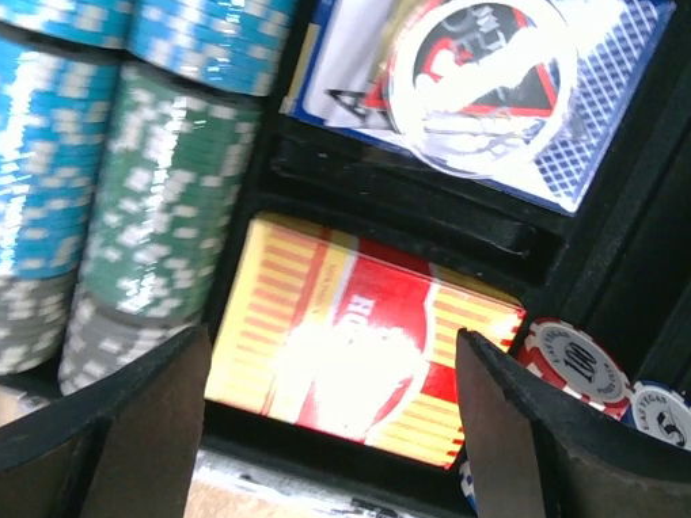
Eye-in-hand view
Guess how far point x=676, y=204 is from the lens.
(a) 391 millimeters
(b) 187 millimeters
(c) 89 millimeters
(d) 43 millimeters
(b) 187 millimeters
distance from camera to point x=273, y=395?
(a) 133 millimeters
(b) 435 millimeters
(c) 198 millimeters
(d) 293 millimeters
(c) 198 millimeters
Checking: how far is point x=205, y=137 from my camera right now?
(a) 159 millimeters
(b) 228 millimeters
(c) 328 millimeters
(a) 159 millimeters
